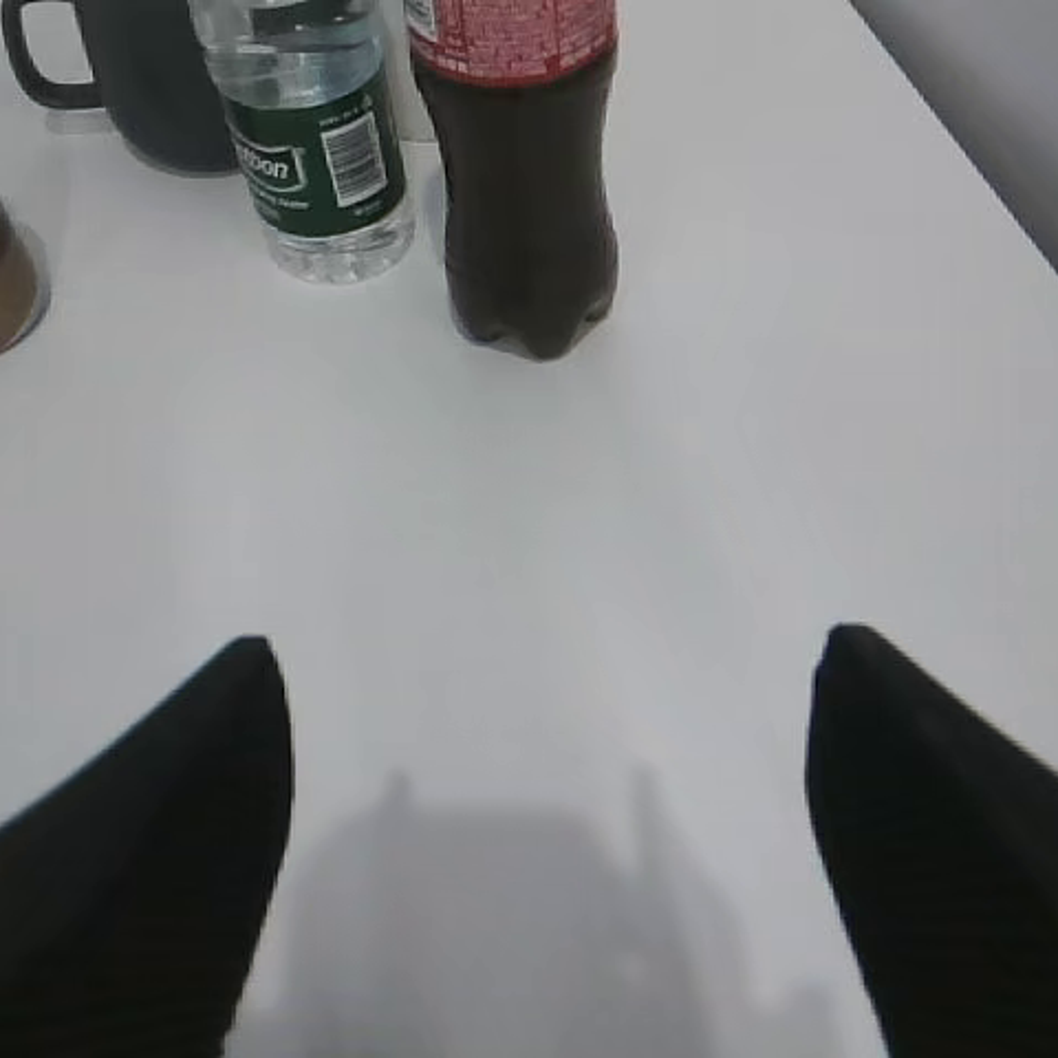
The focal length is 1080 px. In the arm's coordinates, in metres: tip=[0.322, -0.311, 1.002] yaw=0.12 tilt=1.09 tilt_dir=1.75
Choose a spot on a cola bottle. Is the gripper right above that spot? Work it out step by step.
Cola bottle: at (516, 177)
Spot straight below the gripper: (620, 1040)
Gap right in the image ≈ -0.016 m
Gap up in the image ≈ 0.212 m
Image right, in the arm's axes = (cos(yaw), sin(yaw)) = (cos(0.12), sin(0.12)) = (0.993, 0.120)
Image up, in the arm's axes = (-sin(yaw), cos(yaw)) = (-0.120, 0.993)
Move = gap right × image right + gap up × image up = -0.016 × (0.993, 0.120) + 0.212 × (-0.120, 0.993) = (-0.041, 0.209) m
Target = tip + move = (0.322, -0.311) + (-0.041, 0.209) = (0.281, -0.102) m
Length of the move = √((-0.041)² + 0.209²) = 0.213 m
Lined up (within 0.02 m)? 0.213 ≥ 0.02, so no
